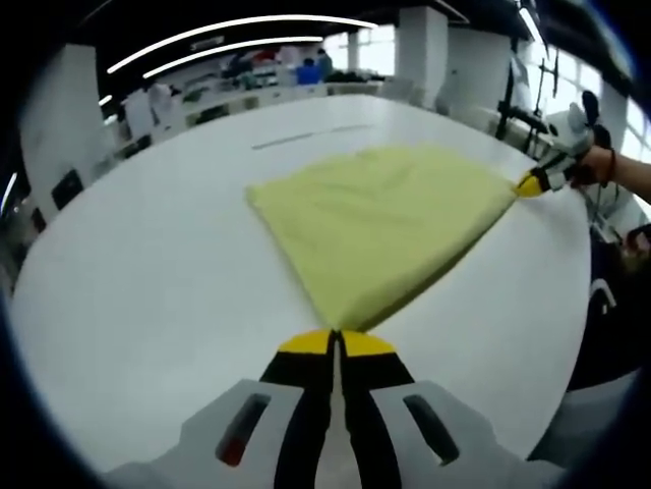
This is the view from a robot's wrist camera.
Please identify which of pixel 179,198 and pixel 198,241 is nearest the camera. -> Pixel 198,241
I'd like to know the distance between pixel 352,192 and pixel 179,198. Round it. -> About 0.26 m
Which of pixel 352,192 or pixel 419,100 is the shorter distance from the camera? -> Pixel 352,192
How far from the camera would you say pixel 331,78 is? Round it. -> About 2.12 m
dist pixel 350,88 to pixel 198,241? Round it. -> About 2.92 m
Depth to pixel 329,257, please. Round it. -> About 0.17 m
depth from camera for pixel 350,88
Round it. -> About 2.31 m
